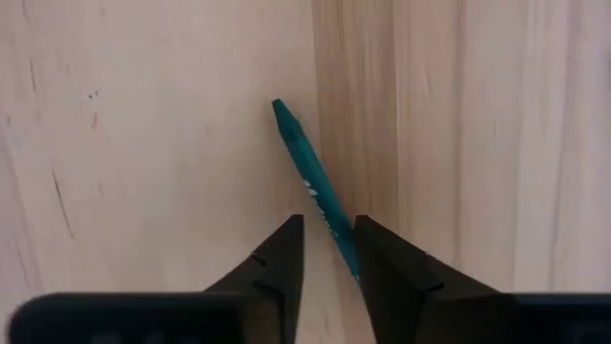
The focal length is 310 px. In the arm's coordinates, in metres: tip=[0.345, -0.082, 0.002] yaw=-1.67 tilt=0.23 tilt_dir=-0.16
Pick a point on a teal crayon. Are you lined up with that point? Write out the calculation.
Teal crayon: at (306, 161)
Going straight down, the gripper lands at: (332, 223)
Gap right in the picture: about -0.008 m
Gap up in the picture: about 0.023 m
Picture right, in the arm's axes = (cos(yaw), sin(yaw)) = (cos(-1.67), sin(-1.67)) = (-0.099, -0.995)
Picture up, in the arm's axes = (-sin(yaw), cos(yaw)) = (0.995, -0.099)
Move = gap right * picture right + gap up * picture up = -0.008 * (-0.099, -0.995) + 0.023 * (0.995, -0.099) = (0.024, 0.006) m
Target = tip + move = (0.345, -0.082) + (0.024, 0.006) = (0.369, -0.076) m
Distance to move = sqrt(0.024^2 + 0.006^2) = 0.025 m
Lined up (within 0.02 m)? 0.025 >= 0.02, so no
